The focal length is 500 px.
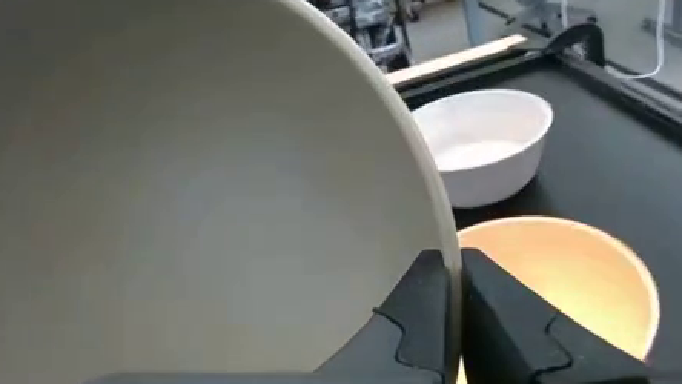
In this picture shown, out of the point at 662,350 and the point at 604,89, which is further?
the point at 604,89

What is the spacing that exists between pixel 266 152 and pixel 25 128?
66 millimetres

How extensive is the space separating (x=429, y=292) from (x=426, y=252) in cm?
2.4

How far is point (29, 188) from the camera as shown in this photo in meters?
0.157

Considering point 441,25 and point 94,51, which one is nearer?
point 94,51

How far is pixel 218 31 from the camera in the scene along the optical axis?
5.01 inches

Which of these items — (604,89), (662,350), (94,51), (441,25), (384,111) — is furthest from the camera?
(441,25)

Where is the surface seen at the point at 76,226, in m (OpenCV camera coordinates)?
(-0.080, 0.011, 0.163)

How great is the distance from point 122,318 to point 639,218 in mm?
399

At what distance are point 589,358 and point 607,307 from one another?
0.854 feet

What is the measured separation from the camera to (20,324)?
0.160 m

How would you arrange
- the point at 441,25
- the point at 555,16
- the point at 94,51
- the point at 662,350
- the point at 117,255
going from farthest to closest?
the point at 441,25 → the point at 555,16 → the point at 662,350 → the point at 117,255 → the point at 94,51

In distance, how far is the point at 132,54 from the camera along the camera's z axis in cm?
13.8

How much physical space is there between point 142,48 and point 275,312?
3.27 inches

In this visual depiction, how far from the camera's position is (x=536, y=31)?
3198 mm

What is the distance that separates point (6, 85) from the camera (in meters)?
0.139

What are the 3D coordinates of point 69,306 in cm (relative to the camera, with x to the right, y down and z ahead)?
(-8.2, 3.5, 16.4)

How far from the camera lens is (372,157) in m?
0.124

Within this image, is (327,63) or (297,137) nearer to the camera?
(327,63)

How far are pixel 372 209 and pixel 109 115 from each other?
3.18 inches

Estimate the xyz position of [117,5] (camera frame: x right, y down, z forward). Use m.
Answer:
(-0.053, -0.045, 0.126)

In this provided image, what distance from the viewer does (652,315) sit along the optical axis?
23.5 cm

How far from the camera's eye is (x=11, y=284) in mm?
160
